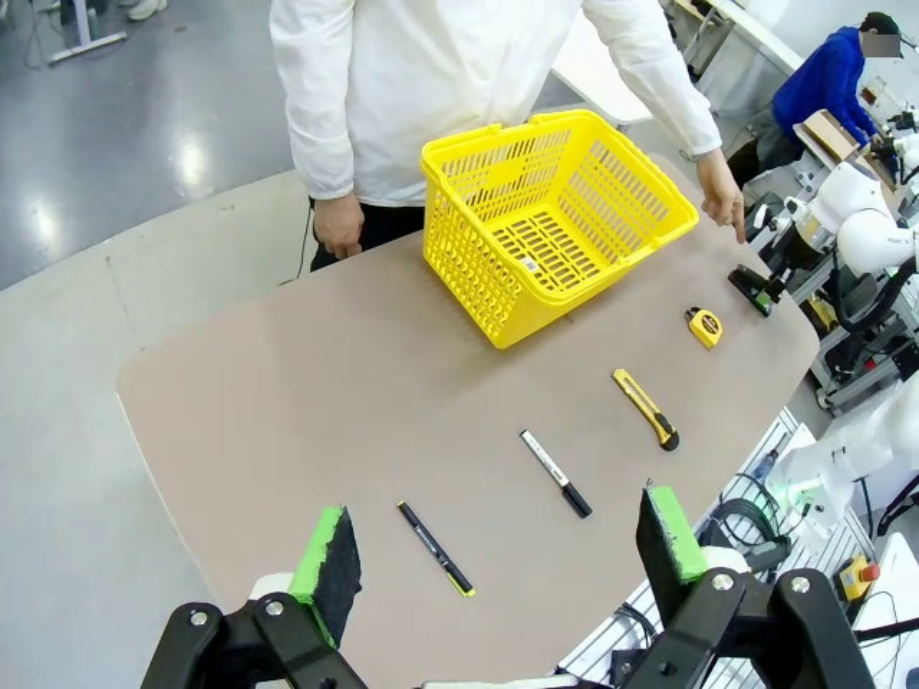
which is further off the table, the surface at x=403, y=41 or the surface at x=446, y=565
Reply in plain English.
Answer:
Of the surface at x=403, y=41 and the surface at x=446, y=565, the surface at x=403, y=41 is higher.
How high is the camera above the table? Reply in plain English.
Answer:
The lens's height over the table is 0.587 m.
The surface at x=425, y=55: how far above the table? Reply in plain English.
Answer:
Relative to the table, the height of the surface at x=425, y=55 is 0.263 m.
